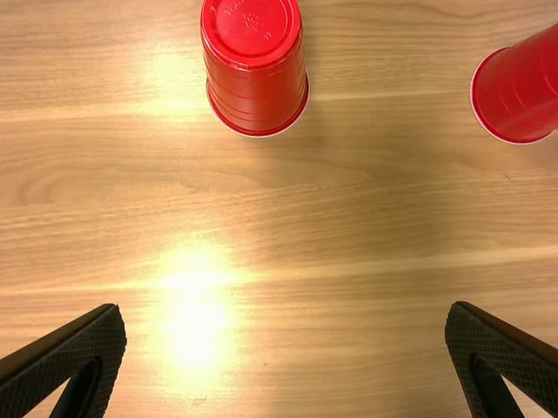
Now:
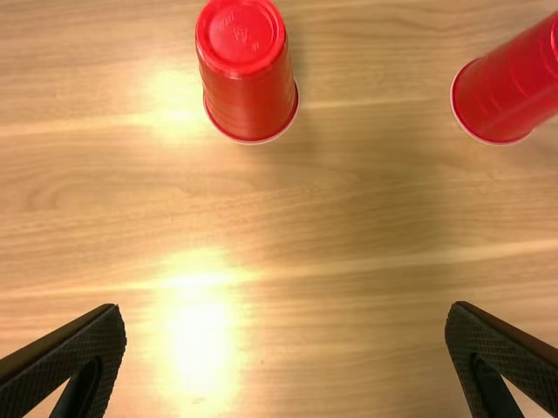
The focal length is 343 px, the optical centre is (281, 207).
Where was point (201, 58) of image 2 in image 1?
[207, 47]
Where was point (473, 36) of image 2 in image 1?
[498, 24]
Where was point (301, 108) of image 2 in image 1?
[311, 100]
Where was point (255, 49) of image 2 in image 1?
[266, 39]
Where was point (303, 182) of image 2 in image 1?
[311, 179]
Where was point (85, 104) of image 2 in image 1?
[78, 91]
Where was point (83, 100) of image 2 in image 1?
[76, 86]
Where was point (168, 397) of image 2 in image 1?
[168, 398]
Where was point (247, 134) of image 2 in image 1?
[253, 127]
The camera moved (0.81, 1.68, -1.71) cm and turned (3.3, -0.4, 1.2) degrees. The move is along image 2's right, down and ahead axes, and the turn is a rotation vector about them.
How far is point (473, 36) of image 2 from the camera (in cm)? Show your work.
Same point in image 1: (498, 24)
Lens distortion: small
Without the rotation = (498, 24) rotated by (-3.3, 0.4, -1.2) degrees = (491, 44)
Parallax in x = 491 - 473 = 18 px
Pixels from centre = 491 - 281 = 210 px
Depth = (focal length * move right - pixels from centre * move ahead) / parallax = (343 * 0.81 - 210 * (-1.71)) / 18 = (277.83 - (-359.1)) / 18 = 636.93 / 18 = 35.4 cm
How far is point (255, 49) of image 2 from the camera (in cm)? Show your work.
Same point in image 1: (266, 39)
Lens distortion: small
Without the rotation = (266, 39) rotated by (-3.3, 0.4, -1.2) degrees = (266, 63)
Parallax in y = 63 - 49 = 14 px
Pixels from centre = 63 - 207 = -144 px
Depth = (focal length * move down - pixels from centre * move ahead) / parallax = (343 * 1.68 - (-144) * (-1.71)) / 14 = (576.24 - 246.24) / 14 = 330 / 14 = 23.6 cm
